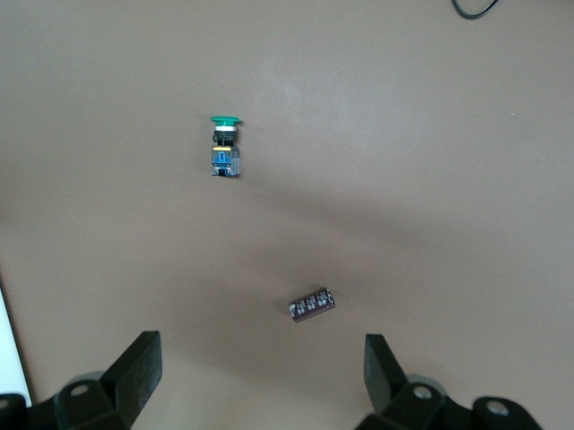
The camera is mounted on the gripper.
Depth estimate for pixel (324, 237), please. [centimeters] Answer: 49.6
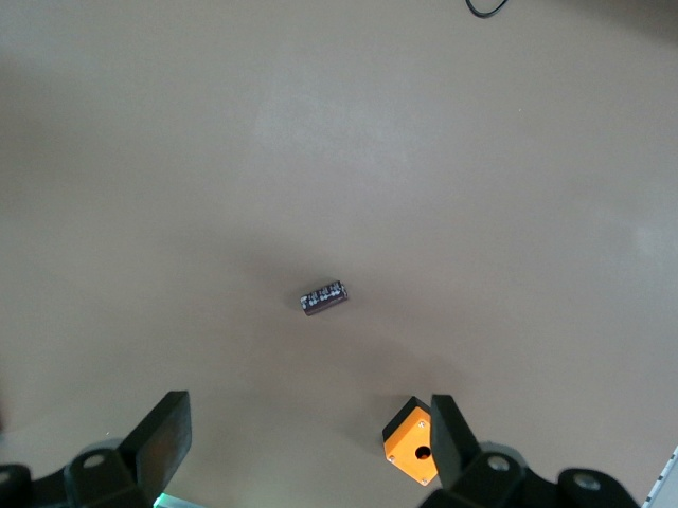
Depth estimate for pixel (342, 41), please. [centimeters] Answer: 53.3
